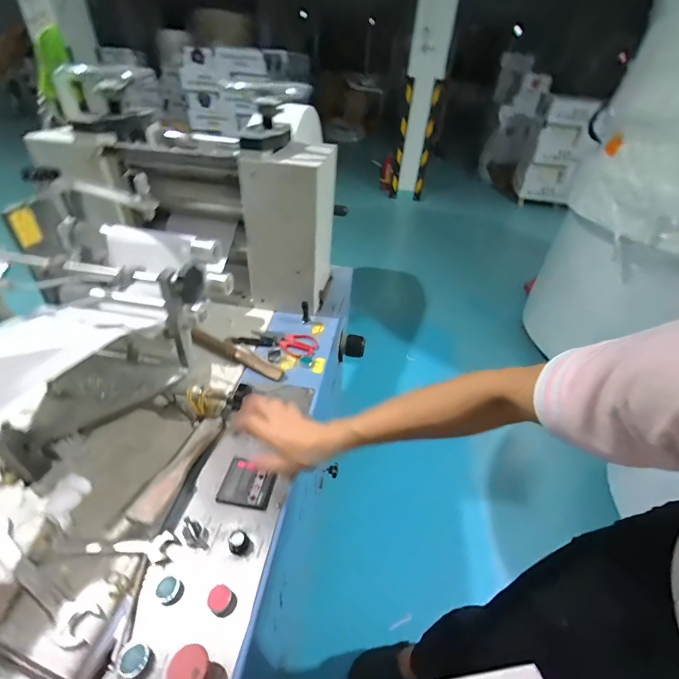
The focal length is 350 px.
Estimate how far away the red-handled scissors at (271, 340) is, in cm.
81.2
